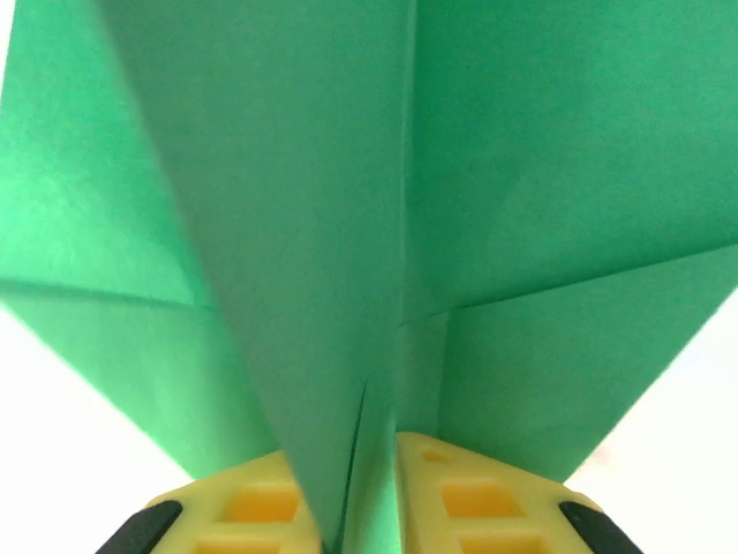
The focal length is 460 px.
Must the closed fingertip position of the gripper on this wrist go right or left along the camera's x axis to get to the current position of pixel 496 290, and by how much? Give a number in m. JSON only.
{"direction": "right", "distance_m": 0.022}

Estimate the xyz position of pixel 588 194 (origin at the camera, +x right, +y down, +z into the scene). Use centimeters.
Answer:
(3.5, -1.4, 7.3)

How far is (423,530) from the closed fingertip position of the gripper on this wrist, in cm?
3.7

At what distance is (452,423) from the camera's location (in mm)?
89

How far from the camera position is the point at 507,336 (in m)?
0.081

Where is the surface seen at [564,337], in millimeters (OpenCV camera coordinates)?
(34, 10, 79)

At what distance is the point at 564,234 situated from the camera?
7.5 cm

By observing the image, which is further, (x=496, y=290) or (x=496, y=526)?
(x=496, y=290)

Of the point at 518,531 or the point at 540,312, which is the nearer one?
the point at 518,531

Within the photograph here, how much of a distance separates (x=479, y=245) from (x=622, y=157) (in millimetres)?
26

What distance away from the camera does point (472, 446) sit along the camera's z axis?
91mm

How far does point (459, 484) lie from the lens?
0.070 meters

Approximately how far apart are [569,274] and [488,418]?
1.23 inches

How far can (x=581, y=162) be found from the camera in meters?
0.071

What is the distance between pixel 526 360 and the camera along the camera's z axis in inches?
3.22

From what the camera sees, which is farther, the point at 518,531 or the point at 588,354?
the point at 588,354

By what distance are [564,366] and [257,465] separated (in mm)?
56

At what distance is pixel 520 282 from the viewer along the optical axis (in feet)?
0.259

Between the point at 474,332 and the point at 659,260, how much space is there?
0.032 m

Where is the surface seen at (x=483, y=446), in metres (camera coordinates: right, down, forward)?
(0.023, 0.032, 0.089)

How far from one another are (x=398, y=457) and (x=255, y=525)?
29 millimetres

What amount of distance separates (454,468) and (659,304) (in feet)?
0.142

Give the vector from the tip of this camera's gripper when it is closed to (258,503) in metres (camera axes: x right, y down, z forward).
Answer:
(-0.018, 0.000, -0.022)

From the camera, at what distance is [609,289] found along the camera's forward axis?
0.075 meters
